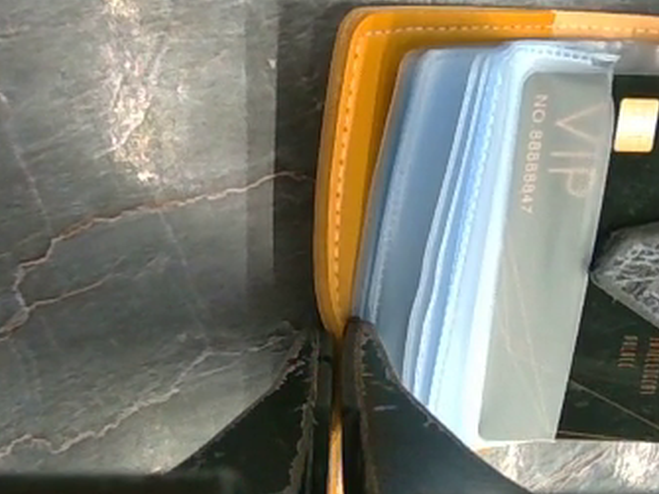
Q1. How far does the point at (317, 239) lie from the point of view of this shot?
A1. Approximately 0.135 m.

Q2. How far does the sleeve located at (445, 223) lie from the point of view of this shot?
A2. Approximately 0.138 m.

Q3. How far does the point at (284, 329) lie from the point of view of this shot?
A3. Approximately 0.148 m.

